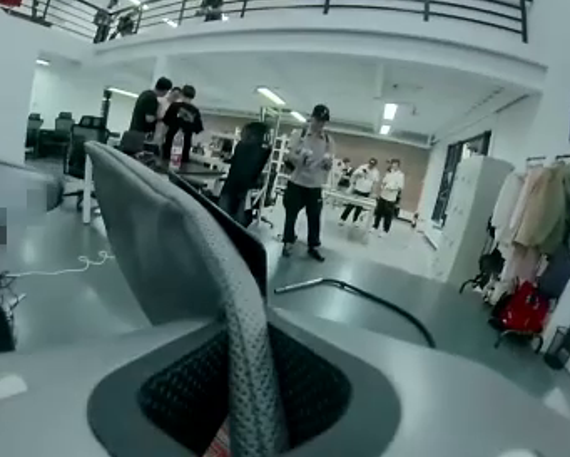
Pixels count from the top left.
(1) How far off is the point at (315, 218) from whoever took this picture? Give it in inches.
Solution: 104.0 inches
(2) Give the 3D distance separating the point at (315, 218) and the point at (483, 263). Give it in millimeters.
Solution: 1791 millimeters
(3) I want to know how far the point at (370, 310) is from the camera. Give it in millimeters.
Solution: 1887 millimeters
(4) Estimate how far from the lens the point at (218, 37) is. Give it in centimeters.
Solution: 279.4 centimeters
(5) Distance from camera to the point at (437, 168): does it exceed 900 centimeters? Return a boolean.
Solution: false
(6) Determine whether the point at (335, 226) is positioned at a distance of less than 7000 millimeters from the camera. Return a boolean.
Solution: true
